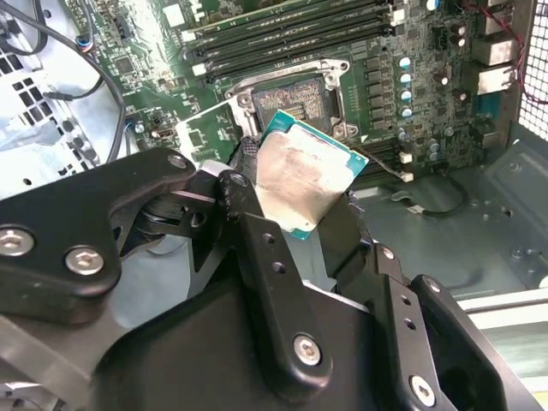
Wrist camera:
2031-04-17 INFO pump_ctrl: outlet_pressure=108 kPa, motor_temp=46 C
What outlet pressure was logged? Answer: 108 kPa
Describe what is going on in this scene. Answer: A black robotic gripper is holding a computer processor with a metallic top and a teal edge above a green motherboard. The board has an open metal-framed socket and long dark memory slots, and it sits inside a metal computer case with some loose cables around it.
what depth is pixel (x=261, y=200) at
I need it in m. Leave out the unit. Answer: 0.151
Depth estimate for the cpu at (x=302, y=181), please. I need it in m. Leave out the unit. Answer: 0.145
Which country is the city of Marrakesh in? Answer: Morocco
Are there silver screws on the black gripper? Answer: Yes, several.
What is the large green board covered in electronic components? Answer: A computer motherboard
